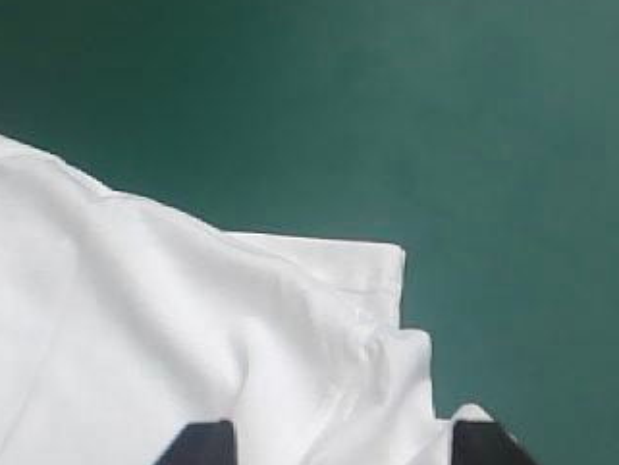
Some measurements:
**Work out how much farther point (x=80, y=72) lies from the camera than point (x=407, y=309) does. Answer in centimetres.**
9.0

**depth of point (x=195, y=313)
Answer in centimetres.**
40.4

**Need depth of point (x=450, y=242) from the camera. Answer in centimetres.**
42.3

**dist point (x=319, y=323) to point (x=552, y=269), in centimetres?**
10.5

